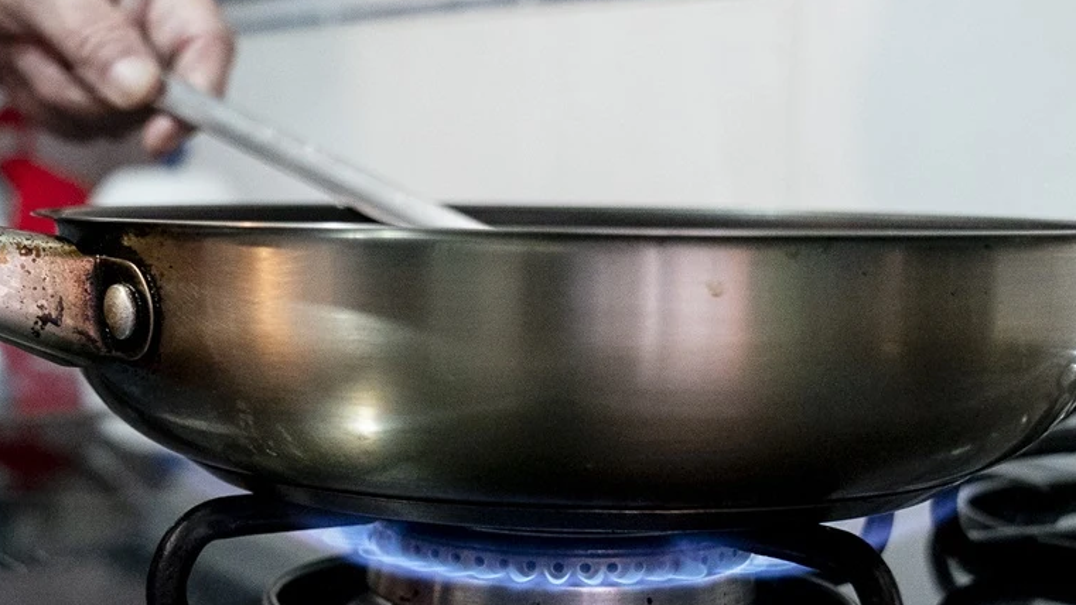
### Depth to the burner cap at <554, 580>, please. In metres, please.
I'd say 0.45 metres.

